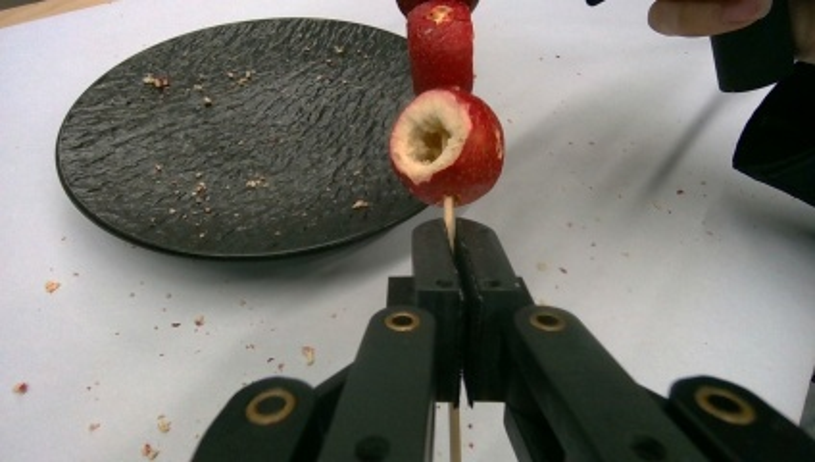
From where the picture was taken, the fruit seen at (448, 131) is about 98 millimetres away.
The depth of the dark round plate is 208 millimetres.
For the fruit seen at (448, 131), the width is 27 millimetres.
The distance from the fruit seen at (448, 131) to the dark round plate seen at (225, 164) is 149 millimetres.
